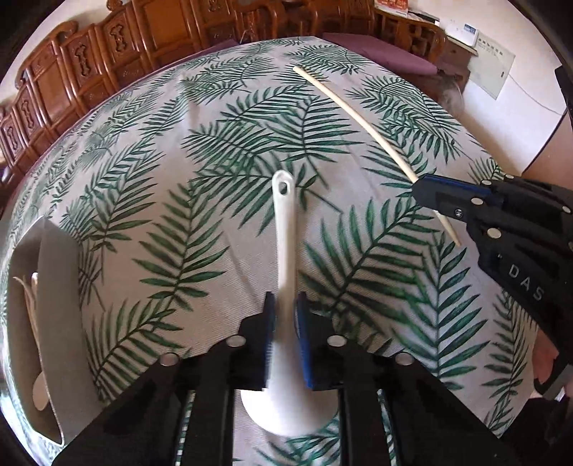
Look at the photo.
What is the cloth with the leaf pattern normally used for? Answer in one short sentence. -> It is normally used to cover and protect a table.
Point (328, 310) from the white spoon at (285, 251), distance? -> 4.6 cm
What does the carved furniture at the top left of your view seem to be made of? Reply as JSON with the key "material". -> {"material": "wood"}
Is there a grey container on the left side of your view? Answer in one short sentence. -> Yes, there is a grey container on the left.
